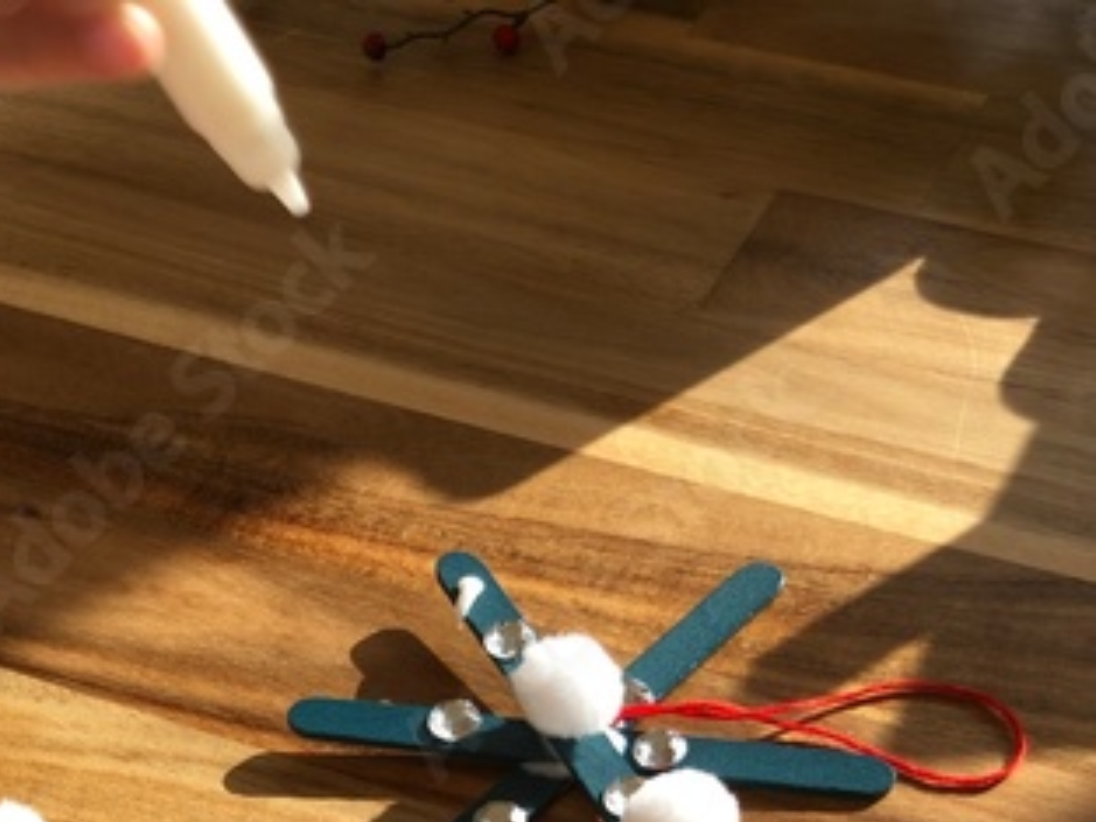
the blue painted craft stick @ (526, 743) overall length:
11 centimeters.
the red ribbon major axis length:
8 centimeters.
